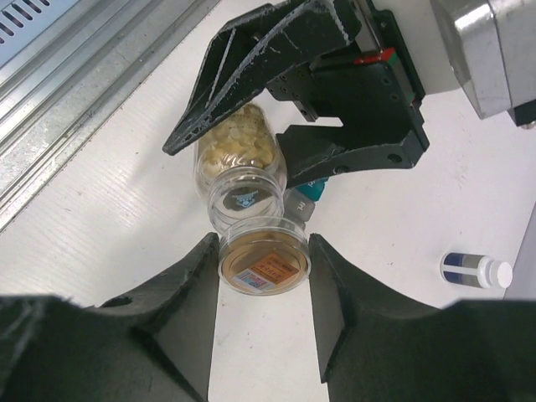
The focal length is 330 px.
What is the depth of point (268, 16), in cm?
15.4
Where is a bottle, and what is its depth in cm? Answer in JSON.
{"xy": [240, 167], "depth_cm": 15.3}
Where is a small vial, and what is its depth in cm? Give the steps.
Pixel: (470, 270)
Edge pixels: (475, 286), (478, 256)
Span in the image = √((478 − 475)² + (286 − 256)²) = 30 px
Actual span ≈ 4.7 cm
Distance from the camera = focal length × actual span ÷ span in the image = 330 × 4.7 ÷ 30 = 51.7 cm
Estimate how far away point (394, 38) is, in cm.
14.2
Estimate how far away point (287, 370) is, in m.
0.40
